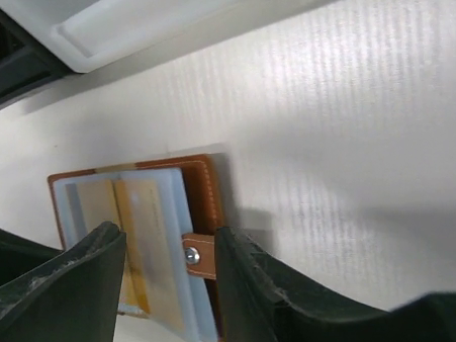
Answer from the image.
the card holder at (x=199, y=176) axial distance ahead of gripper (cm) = 5.1
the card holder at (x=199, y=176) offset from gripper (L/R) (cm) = 1.5 to the right
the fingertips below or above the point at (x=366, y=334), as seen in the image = above
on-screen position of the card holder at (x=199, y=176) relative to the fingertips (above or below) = above
